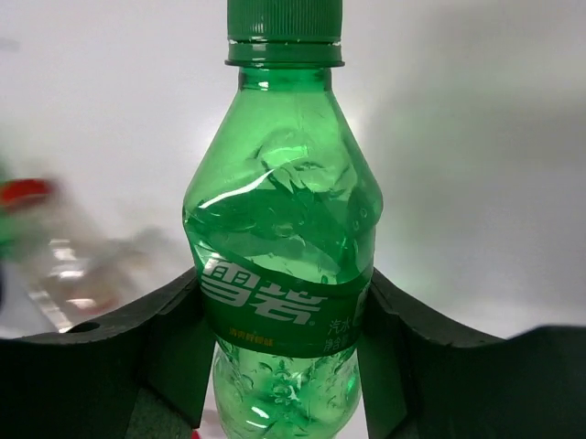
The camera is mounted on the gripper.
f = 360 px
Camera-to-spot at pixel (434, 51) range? 17.3 centimetres.
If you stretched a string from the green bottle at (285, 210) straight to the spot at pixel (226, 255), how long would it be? 2.0 centimetres.
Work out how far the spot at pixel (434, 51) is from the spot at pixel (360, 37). 3.8 centimetres.
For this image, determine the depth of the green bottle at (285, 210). 8.5 centimetres.
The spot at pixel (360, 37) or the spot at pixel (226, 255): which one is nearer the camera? The spot at pixel (226, 255).
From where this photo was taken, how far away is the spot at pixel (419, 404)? 6.2 centimetres.
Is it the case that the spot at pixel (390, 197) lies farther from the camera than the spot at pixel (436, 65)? Yes.
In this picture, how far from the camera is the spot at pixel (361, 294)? 10.0 centimetres.
